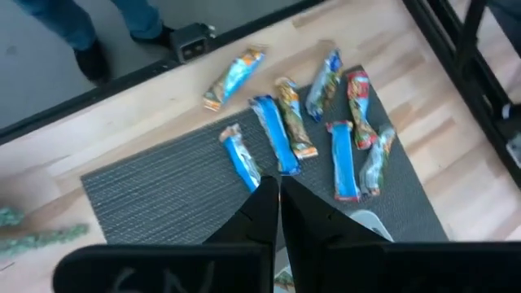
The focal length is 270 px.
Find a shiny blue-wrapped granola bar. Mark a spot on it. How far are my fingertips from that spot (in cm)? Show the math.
Where the fingertips would meet: at (285, 191), depth ≈ 10.9 cm
Shiny blue-wrapped granola bar: at (263, 104), depth ≈ 40.2 cm
Forward = object depth - fingertip depth = 40.2 - 10.9 = 29.3 cm
Right of the fingertips ≈ -0.5 cm
Down from the fingertips ≈ -8.1 cm
Distance = √(forward² + right² + down²) = √(29.3² + (-0.5)² + (-8.1)²) = 30.4 cm
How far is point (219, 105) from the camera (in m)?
0.392
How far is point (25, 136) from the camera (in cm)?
35.2
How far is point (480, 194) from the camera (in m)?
0.486
